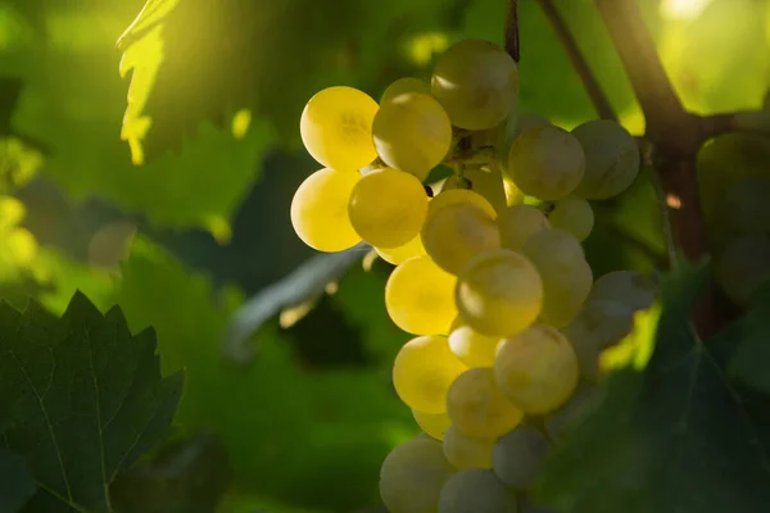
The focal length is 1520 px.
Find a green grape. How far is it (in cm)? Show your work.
Pixel: (476, 84)
Opposite edges: (458, 42), (493, 126)
Size in pixels = sqrt((493 - 458)^2 + (126 - 42)^2) = 91 px
Actual size ≈ 1.6 cm
Depth = focal length * actual size / size in pixels = 1520 * 1.6 / 91 = 26.7 cm
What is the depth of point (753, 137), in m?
0.296
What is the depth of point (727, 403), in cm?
24.5
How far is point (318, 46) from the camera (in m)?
0.354
